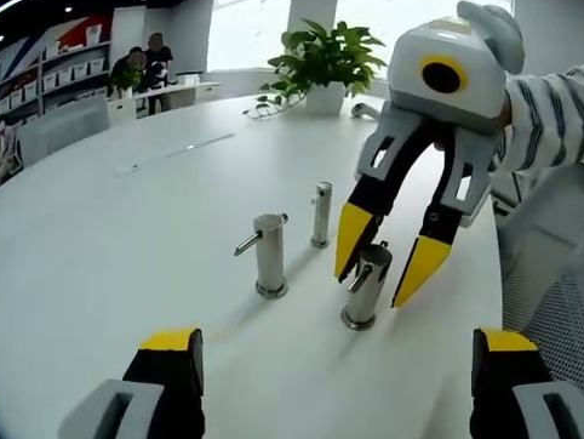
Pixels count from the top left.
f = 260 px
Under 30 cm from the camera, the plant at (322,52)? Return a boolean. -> false
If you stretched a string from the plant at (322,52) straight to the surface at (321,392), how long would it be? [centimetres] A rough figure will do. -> about 89 cm
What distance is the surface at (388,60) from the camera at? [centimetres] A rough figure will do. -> about 200 cm
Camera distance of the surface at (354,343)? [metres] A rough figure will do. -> about 0.16 m
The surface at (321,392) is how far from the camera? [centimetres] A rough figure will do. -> about 13 cm
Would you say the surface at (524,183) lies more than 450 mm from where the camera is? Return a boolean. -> true
